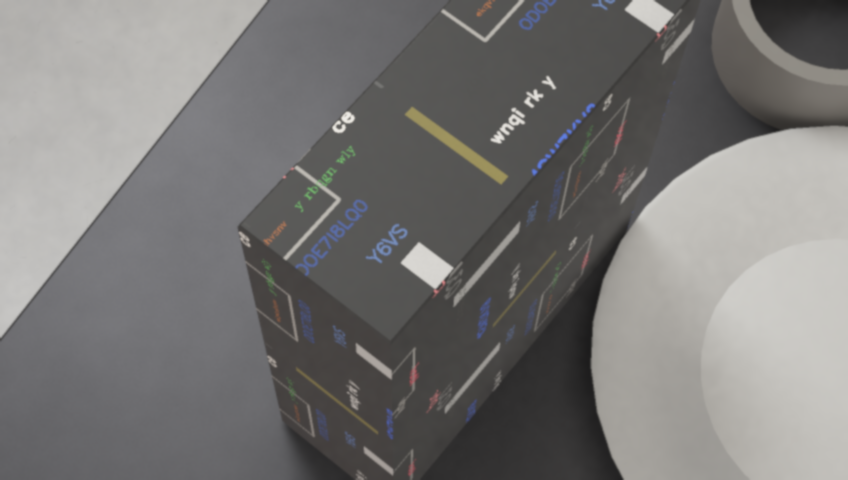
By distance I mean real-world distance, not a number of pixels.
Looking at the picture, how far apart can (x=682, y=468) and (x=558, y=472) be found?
51 millimetres

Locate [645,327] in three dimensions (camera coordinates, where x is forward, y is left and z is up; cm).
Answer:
(68.4, -9.4, -3.7)

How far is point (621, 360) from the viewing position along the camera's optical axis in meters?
0.675

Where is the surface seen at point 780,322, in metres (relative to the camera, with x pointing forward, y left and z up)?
(0.696, -0.154, -0.036)

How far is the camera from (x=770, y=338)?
69.3 cm

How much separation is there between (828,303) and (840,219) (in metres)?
0.040

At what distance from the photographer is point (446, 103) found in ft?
1.674

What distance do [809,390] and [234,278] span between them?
251mm

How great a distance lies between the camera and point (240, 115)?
0.737 m

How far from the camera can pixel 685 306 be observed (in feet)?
2.275

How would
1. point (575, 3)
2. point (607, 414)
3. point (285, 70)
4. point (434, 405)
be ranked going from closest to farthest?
1. point (575, 3)
2. point (434, 405)
3. point (607, 414)
4. point (285, 70)

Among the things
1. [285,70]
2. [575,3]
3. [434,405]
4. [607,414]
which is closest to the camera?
[575,3]

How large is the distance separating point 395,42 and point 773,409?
0.241 metres

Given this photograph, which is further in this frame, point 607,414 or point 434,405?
point 607,414

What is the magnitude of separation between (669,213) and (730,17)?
0.092 metres

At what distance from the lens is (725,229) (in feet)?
2.315

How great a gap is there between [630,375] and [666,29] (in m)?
0.195

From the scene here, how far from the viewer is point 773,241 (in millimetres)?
709

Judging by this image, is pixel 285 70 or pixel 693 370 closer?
pixel 693 370

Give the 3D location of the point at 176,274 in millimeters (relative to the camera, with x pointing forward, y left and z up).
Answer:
(705, 108, -15)

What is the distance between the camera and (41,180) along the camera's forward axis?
1.500 metres

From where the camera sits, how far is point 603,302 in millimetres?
682
